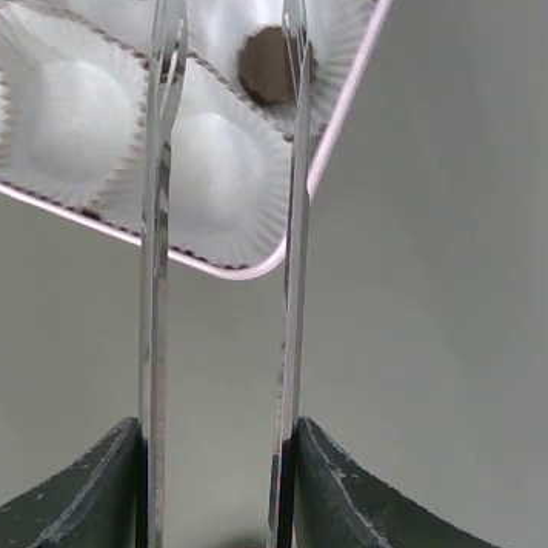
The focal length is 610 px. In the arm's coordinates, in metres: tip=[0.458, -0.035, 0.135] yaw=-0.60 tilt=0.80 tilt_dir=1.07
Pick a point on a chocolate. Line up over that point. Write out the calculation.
Chocolate: pixel (265, 60)
Going straight down, the gripper lands at: (245, 372)
Gap right in the image: about 0.008 m
Gap up in the image: about 0.118 m
Image right, in the arm's axes = (cos(yaw), sin(yaw)) = (cos(-0.60), sin(-0.60)) = (0.825, -0.565)
Image up, in the arm's axes = (-sin(yaw), cos(yaw)) = (0.565, 0.825)
Move = gap right * image right + gap up * image up = 0.008 * (0.825, -0.565) + 0.118 * (0.565, 0.825) = (0.073, 0.093) m
Target = tip + move = (0.458, -0.035) + (0.073, 0.093) = (0.531, 0.058) m
Length of the move = sqrt(0.073^2 + 0.093^2) = 0.118 m
Already lined up (within 0.02 m)? 0.118 >= 0.02, so no
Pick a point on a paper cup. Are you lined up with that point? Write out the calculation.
Paper cup: pixel (76, 86)
Going straight down, the gripper lands at: (245, 372)
Gap right in the image: about -0.069 m
Gap up in the image: about 0.117 m
Image right, in the arm's axes = (cos(yaw), sin(yaw)) = (cos(-0.60), sin(-0.60)) = (0.825, -0.565)
Image up, in the arm's axes = (-sin(yaw), cos(yaw)) = (0.565, 0.825)
Move = gap right * image right + gap up * image up = -0.069 * (0.825, -0.565) + 0.117 * (0.565, 0.825) = (0.009, 0.136) m
Target = tip + move = (0.458, -0.035) + (0.009, 0.136) = (0.467, 0.101) m
Length of the move = sqrt(0.009^2 + 0.136^2) = 0.136 m
Lined up (within 0.02 m)? 0.136 >= 0.02, so no
